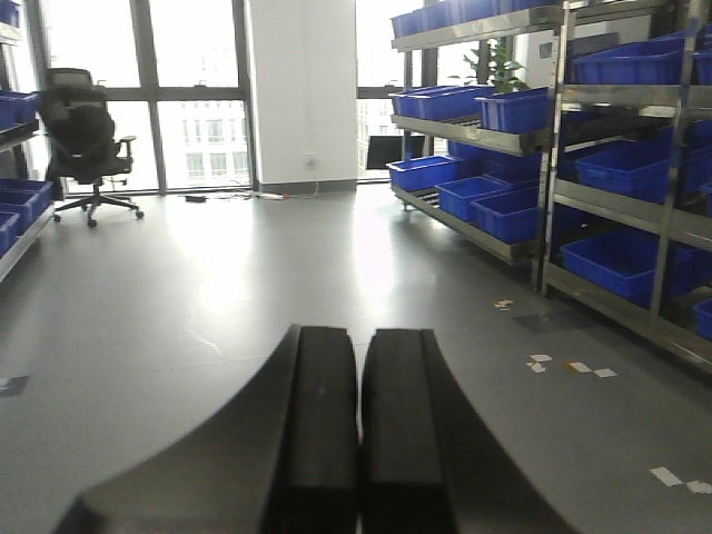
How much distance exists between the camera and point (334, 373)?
9.5cm

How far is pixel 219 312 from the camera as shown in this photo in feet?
7.98

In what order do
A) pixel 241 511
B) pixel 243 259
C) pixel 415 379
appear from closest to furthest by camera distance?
pixel 241 511 < pixel 415 379 < pixel 243 259

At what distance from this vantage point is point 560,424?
164.2 cm

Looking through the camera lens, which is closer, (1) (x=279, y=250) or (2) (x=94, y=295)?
(2) (x=94, y=295)

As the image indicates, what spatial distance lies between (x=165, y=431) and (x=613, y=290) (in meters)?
1.68

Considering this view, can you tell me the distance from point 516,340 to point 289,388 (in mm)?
2200

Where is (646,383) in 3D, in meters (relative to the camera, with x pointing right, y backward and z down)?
(1.010, -1.847, 0.472)

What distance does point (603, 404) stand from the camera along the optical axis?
173.6 cm

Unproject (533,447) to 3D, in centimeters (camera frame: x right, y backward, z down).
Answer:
(52.8, -154.0, 57.3)

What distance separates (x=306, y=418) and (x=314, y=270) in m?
2.85

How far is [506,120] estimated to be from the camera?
2.57 meters

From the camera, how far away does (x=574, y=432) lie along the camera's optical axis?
1606 millimetres

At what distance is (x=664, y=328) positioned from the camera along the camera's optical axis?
1915 mm

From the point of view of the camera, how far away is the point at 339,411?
0.282 ft

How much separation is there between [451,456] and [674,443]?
181.4cm

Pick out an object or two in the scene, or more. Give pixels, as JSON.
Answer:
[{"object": "office chair", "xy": [83, 138]}]

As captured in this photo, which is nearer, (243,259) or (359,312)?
(359,312)
